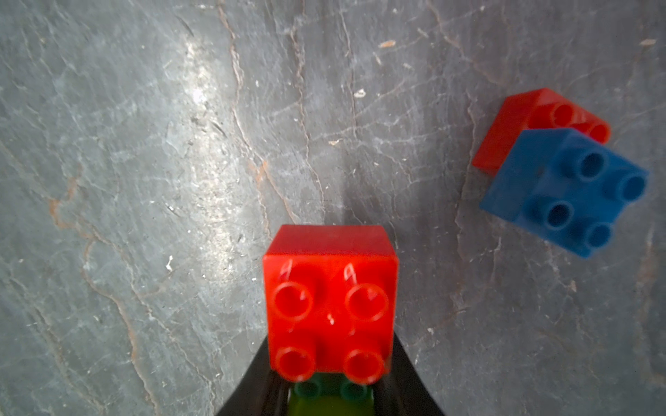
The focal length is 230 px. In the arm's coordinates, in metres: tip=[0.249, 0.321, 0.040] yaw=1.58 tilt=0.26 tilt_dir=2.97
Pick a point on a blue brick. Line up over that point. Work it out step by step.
Blue brick: at (563, 188)
Where the gripper would land: (329, 335)
Error right in the picture ~ 0.075 m
Error up in the picture ~ 0.058 m
Picture right, in the arm's axes = (cos(yaw), sin(yaw)) = (cos(1.58), sin(1.58)) = (-0.009, 1.000)
Picture up, in the arm's axes = (-sin(yaw), cos(yaw)) = (-1.000, -0.009)
Move = error right * picture right + error up * picture up = 0.075 * (-0.009, 1.000) + 0.058 * (-1.000, -0.009) = (-0.059, 0.074) m
Target = tip + move = (0.249, 0.321) + (-0.059, 0.074) = (0.190, 0.395) m
Length of the move = sqrt((-0.059)**2 + 0.074**2) = 0.095 m
Lined up to begin with (within 0.02 m)? 0.095 >= 0.02, so no
